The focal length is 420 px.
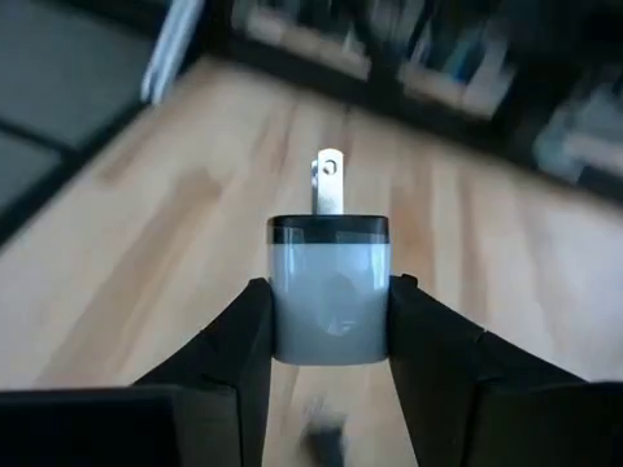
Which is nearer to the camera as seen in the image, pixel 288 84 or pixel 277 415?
pixel 277 415

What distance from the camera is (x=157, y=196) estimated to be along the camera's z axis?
306 mm

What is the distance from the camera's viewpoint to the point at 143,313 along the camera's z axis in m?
0.241

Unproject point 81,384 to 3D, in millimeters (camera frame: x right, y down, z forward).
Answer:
(-114, 75, 205)

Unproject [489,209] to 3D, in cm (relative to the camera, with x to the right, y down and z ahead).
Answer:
(17.4, -2.4, 41.8)

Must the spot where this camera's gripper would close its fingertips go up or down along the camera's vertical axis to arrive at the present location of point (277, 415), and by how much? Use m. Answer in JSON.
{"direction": "down", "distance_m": 0.078}

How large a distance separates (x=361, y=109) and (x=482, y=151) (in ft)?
0.478

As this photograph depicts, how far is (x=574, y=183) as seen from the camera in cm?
48.6

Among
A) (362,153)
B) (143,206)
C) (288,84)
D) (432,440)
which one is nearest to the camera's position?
(432,440)

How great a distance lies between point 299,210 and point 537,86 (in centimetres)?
29.5

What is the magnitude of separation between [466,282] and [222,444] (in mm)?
311

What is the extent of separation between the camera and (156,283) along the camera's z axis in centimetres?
25.7

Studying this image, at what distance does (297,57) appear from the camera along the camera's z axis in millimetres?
478

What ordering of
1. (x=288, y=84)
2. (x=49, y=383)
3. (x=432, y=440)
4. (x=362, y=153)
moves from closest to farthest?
(x=432, y=440)
(x=49, y=383)
(x=362, y=153)
(x=288, y=84)

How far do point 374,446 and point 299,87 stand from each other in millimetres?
379

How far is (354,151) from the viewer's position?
0.424 meters

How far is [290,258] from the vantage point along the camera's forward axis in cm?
9.6

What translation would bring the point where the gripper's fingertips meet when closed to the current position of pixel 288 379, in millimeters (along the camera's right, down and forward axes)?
(-20, 64, 129)

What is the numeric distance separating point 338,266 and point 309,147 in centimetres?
32.2

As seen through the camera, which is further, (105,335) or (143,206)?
(143,206)

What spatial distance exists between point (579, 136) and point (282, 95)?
0.389m

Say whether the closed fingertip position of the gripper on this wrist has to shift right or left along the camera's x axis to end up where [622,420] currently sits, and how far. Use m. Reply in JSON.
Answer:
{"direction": "right", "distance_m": 0.020}

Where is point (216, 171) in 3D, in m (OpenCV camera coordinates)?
(-0.078, -0.050, 0.343)

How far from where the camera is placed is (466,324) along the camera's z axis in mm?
79

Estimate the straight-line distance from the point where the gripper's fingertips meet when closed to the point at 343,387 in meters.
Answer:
0.154

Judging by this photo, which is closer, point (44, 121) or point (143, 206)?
point (143, 206)

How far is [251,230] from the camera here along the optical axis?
309 millimetres
